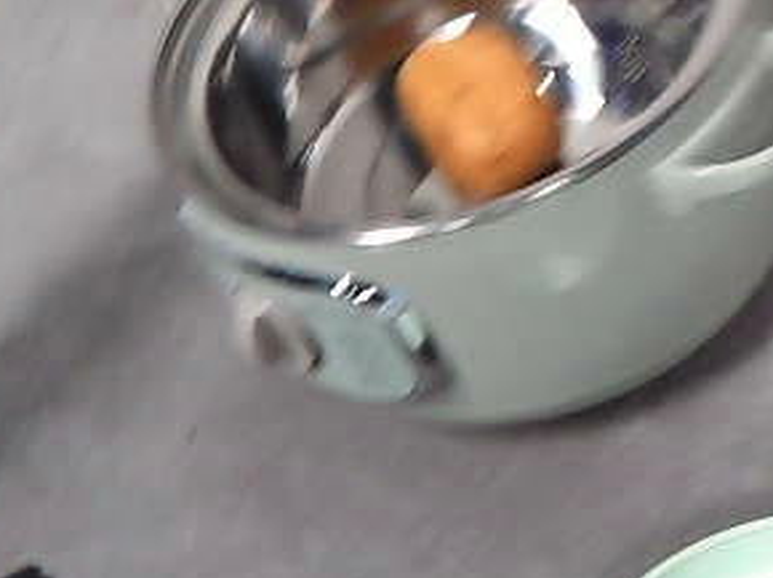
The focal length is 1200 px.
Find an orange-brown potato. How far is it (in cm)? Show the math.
Position in the image: (470, 102)
Edges: (419, 141), (536, 82)
Apparent span = sqrt((536 - 419)^2 + (141 - 82)^2) = 131 px
Real span: about 5.4 cm
Depth = focal length * real span / apparent span = 1200 * 5.4 / 131 = 49.5 cm
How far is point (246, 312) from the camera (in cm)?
43.1
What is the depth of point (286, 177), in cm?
50.0
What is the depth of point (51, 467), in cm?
55.0
